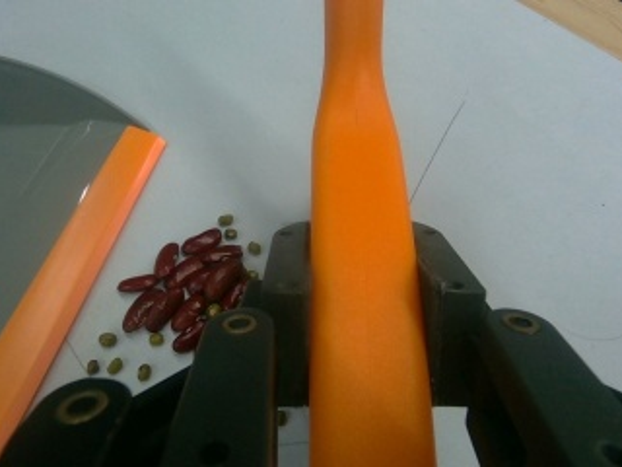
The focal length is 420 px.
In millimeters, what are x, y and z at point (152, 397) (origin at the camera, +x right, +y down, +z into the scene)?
(-24, 25, 65)

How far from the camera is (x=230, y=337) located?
0.223 feet

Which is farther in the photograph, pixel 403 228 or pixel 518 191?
pixel 518 191

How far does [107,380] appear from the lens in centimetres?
6.1

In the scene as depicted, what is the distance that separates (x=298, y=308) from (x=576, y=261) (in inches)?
5.64

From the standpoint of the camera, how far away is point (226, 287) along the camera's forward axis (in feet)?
0.497

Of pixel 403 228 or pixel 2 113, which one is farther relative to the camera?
pixel 2 113

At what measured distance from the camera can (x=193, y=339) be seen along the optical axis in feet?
0.470

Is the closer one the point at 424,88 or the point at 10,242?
the point at 10,242

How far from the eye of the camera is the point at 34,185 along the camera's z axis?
0.174 metres

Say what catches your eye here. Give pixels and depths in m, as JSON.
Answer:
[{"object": "beans", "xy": [181, 292], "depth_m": 0.151}, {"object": "orange brush", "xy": [362, 244], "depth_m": 0.091}]

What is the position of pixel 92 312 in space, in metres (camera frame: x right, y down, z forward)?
(-0.078, 0.028, 0.150)

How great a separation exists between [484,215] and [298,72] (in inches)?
4.52

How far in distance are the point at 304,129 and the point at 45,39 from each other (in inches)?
5.68

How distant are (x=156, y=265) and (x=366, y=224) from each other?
94mm

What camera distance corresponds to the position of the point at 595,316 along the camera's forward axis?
158 millimetres

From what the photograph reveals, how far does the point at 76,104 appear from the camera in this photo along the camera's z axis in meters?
0.185

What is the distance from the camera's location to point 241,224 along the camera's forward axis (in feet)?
0.557
